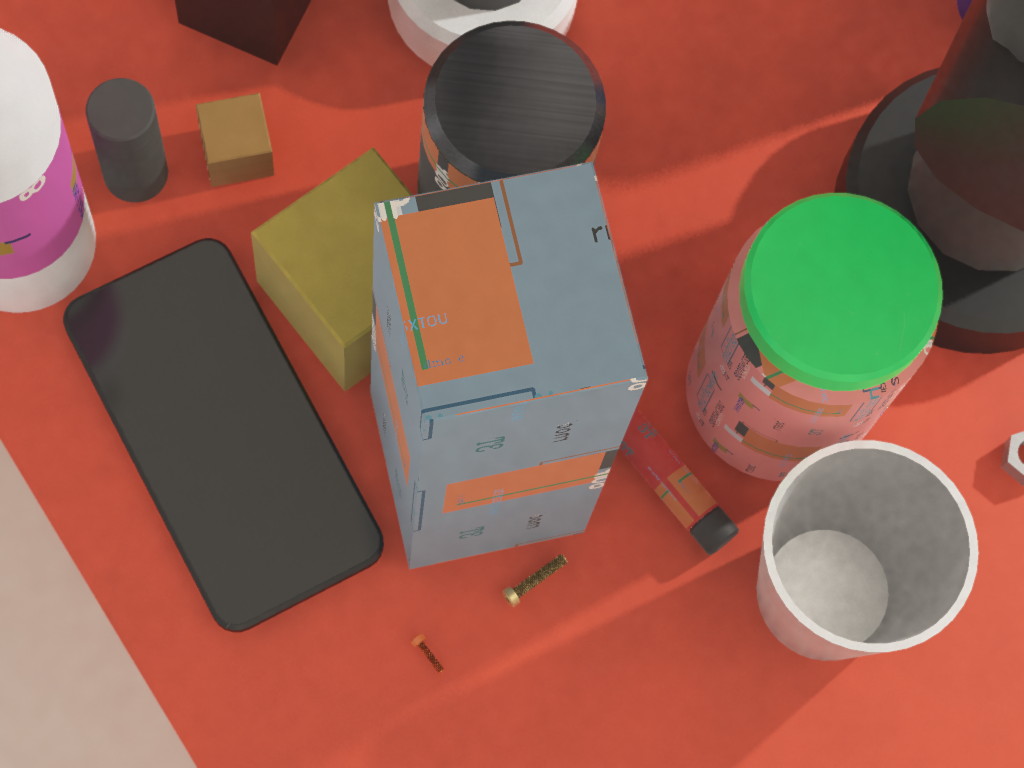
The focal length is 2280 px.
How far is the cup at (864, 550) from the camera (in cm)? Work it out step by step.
Actual size: about 7.8 cm
Opposite edges: (761, 550), (977, 550)
Size in pixels = 977 - 761 = 216 px
Distance = focal length * actual size / size in pixels = 2280 * 7.8 / 216 = 82.3 cm
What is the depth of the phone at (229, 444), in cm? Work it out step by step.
Actual size: about 15.0 cm
Opposite edges: (139, 268), (309, 598)
Size in pixels = sqrt((309 - 139)^2 + (598 - 268)^2) = 371 px
Distance = focal length * actual size / size in pixels = 2280 * 15.0 / 371 = 92.2 cm
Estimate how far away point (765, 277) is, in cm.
79.1
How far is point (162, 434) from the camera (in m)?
0.889
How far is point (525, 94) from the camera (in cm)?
81.7
